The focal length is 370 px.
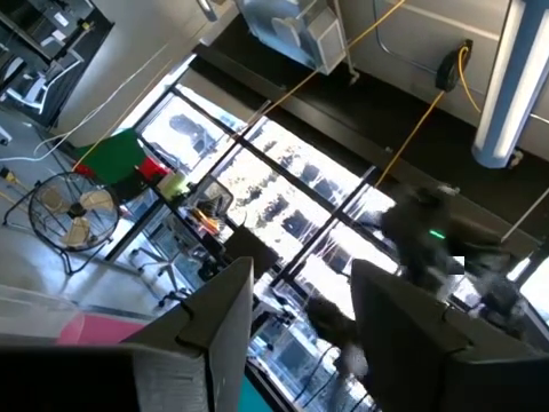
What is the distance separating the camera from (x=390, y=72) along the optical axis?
3.635 metres

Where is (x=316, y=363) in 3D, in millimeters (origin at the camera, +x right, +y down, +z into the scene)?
(350, 1328, 3109)

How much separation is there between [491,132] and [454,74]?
1.029m

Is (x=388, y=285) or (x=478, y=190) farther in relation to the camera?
(x=478, y=190)

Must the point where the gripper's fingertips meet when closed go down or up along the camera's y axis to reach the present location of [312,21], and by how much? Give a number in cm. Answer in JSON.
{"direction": "up", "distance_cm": 164.2}

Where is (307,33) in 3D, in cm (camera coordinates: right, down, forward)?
(28.8, -153.2, 330.7)

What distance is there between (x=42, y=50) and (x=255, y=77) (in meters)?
2.210

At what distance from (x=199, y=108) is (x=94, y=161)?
134.6 cm

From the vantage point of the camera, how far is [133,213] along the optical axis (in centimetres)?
341.4

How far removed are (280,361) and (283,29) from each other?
10.019ft

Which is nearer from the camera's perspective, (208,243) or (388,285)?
(388,285)

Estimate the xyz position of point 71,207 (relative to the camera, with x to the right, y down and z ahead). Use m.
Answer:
(-1.335, 0.012, 2.391)

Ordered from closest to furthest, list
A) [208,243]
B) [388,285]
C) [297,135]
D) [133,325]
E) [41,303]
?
[388,285] < [41,303] < [133,325] < [208,243] < [297,135]

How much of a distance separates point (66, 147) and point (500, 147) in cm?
403.1

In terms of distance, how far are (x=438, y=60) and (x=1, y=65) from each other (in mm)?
3548

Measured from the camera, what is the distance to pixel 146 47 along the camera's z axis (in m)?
3.930

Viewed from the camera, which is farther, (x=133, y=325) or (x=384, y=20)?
(x=384, y=20)

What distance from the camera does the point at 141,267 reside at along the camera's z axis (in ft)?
11.300

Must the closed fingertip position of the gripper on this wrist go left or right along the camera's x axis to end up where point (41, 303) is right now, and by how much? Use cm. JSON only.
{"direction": "left", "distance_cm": 23.1}

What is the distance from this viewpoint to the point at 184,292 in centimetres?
345.5

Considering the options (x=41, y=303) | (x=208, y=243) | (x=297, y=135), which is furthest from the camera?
(x=297, y=135)

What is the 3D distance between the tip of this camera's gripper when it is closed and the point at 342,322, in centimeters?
32.0

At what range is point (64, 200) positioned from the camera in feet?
7.870

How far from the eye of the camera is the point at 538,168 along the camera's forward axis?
3.121 m

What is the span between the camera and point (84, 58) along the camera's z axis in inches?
133.48

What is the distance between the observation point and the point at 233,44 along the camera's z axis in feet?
14.596

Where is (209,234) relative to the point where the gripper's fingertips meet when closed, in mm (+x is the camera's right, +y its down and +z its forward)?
(-426, 161, 2274)
